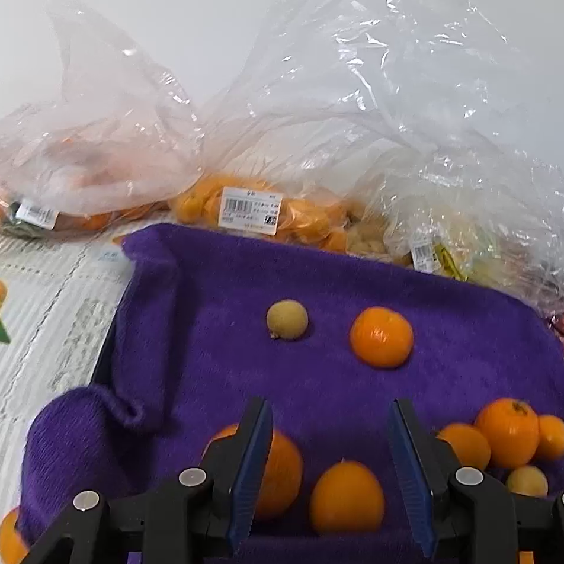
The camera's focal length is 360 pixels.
Pushing the purple towel seen at 454,294 from its right side in the image, would it travel toward the edge or the middle of the photo? Answer: the middle
If the lone orange seen at 382,336 were pushed directly away from the centre of the photo, which way would it move in the image, left or right? Answer: right
Between the claim that the lone orange seen at 382,336 is further left than the tan round fruit seen at 287,320 and the claim that the tan round fruit seen at 287,320 is further left than the lone orange seen at 382,336, which is correct, the second claim or the first claim? Answer: the second claim
